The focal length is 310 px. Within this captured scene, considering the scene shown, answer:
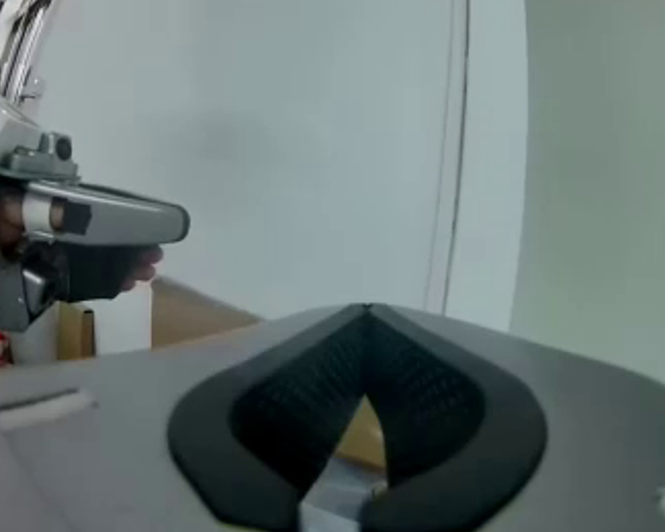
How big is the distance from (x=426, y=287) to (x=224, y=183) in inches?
17.58

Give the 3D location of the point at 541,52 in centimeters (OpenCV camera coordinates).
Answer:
(47.1, -44.4, 47.9)

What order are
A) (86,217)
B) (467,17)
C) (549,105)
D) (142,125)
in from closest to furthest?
1. (86,217)
2. (467,17)
3. (549,105)
4. (142,125)

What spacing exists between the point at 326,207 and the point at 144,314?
542 mm

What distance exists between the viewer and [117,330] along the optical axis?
2.654 feet

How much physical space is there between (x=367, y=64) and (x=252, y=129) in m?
0.268

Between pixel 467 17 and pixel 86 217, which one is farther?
pixel 467 17

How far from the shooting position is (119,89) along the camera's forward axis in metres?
0.734

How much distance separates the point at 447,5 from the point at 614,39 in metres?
0.447

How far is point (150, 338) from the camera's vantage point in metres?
0.744

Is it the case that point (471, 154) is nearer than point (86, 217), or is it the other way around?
point (86, 217)

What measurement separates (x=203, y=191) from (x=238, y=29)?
38.9 centimetres

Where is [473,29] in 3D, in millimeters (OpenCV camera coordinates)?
(226, -361, 358)

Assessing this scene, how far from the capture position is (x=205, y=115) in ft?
2.048

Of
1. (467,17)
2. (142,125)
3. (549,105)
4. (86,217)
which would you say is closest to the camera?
(86,217)

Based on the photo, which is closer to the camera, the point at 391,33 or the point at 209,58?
the point at 391,33

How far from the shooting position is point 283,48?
528 mm

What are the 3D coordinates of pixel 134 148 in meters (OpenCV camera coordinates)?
(-0.553, -0.283, 0.737)

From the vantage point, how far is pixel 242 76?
0.575 meters

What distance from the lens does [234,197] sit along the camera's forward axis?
0.614 metres

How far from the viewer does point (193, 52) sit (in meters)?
0.623

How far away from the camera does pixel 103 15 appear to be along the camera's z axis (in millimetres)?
638

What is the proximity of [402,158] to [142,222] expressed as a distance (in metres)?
0.400
